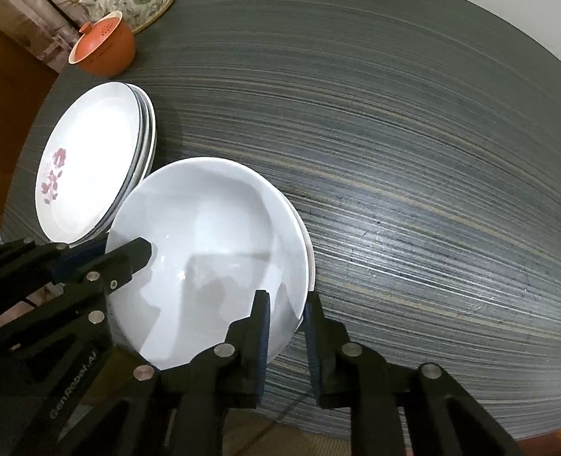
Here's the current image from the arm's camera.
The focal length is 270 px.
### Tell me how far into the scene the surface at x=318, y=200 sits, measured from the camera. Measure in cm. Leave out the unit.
19.6

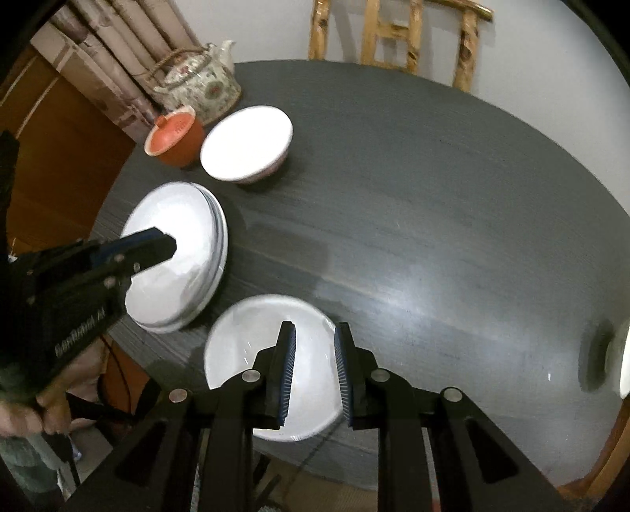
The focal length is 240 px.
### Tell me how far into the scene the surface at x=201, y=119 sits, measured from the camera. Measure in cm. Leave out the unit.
30.8

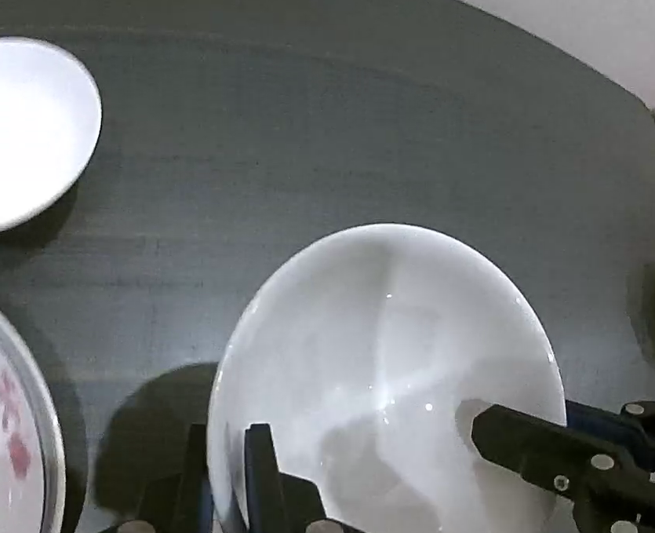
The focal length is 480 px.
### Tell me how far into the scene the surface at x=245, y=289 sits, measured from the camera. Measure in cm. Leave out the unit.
24.2

